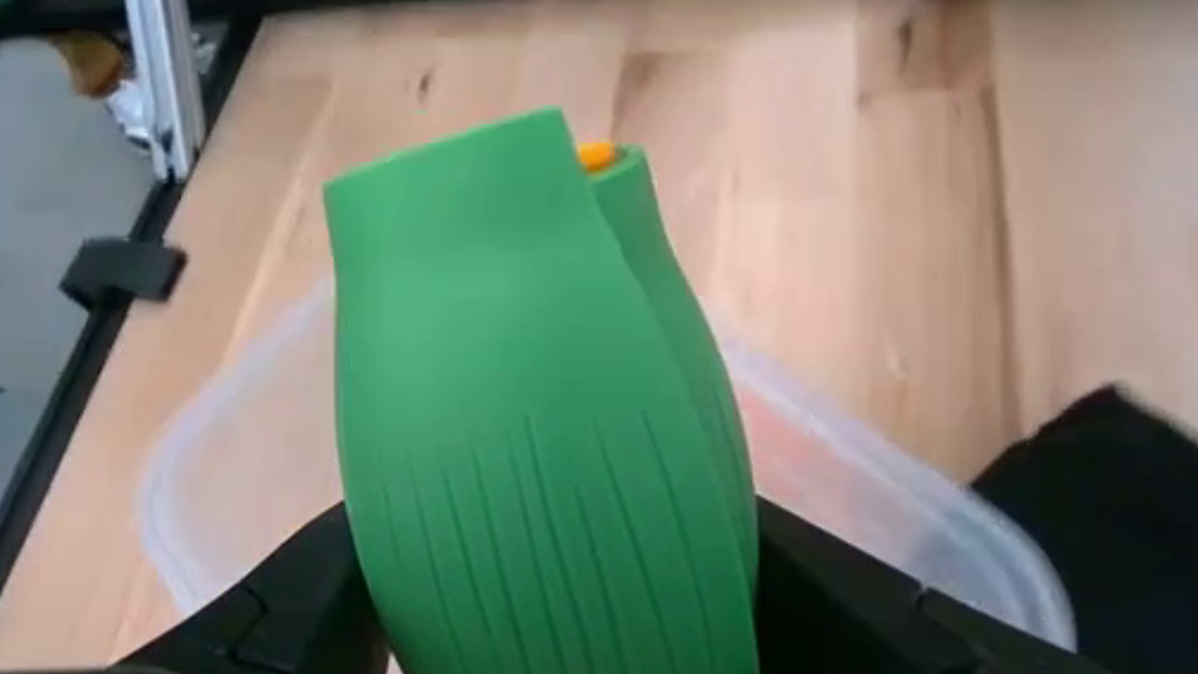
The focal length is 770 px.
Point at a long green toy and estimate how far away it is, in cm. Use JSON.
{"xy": [529, 429], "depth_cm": 6.8}
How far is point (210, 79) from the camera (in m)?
0.390
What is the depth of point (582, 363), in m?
0.068
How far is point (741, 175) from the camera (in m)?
0.282
